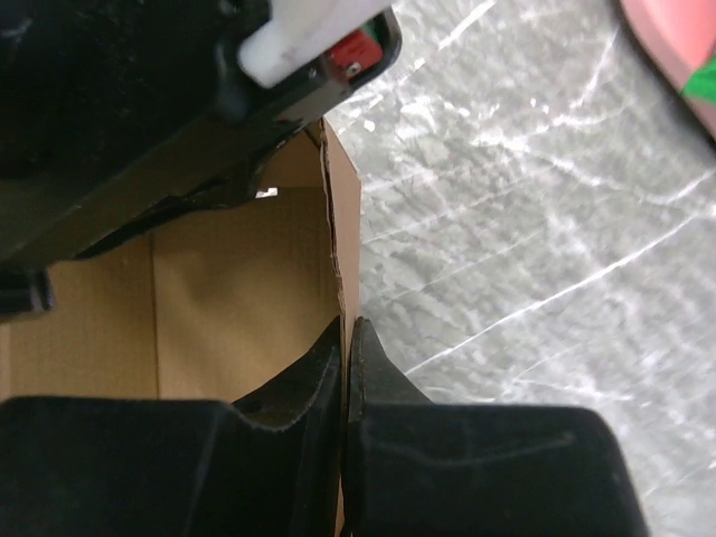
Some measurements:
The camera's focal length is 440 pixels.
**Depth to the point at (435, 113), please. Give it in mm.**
272 millimeters

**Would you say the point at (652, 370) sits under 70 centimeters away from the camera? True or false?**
true

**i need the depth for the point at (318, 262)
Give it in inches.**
8.8 inches

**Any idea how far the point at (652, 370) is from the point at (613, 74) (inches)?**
8.4 inches

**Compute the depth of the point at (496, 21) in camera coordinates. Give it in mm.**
293 millimeters

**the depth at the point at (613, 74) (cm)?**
31.9 centimeters

